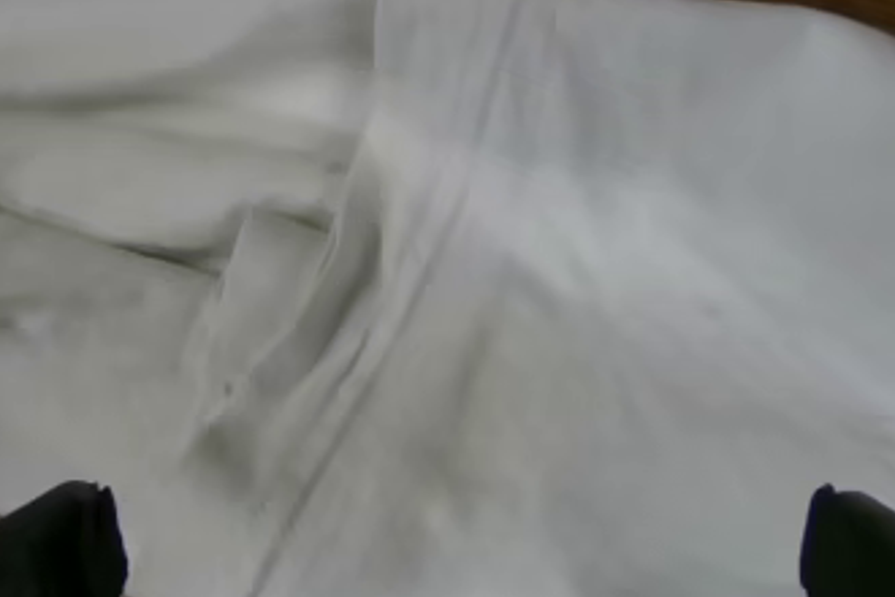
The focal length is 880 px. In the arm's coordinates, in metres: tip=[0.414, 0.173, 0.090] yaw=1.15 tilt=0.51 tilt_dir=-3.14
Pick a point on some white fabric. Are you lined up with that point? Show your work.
White fabric: pixel (730, 253)
Spot straight below the gripper: (565, 379)
Error right in the picture ≈ 0.036 m
Error up in the picture ≈ 0.028 m
Picture right, in the arm's axes = (cos(yaw), sin(yaw)) = (cos(1.15), sin(1.15)) = (0.408, 0.913)
Picture up, in the arm's axes = (-sin(yaw), cos(yaw)) = (-0.913, 0.408)
Move = error right × picture right + error up × picture up = 0.036 × (0.408, 0.913) + 0.028 × (-0.913, 0.408) = (-0.011, 0.044) m
Goal = tip + move = (0.414, 0.173) + (-0.011, 0.044) = (0.403, 0.217) m
Length of the move = √((-0.011)² + 0.044²) = 0.045 m
Lined up (within 0.02 m)? 0.045 ≥ 0.02, so no
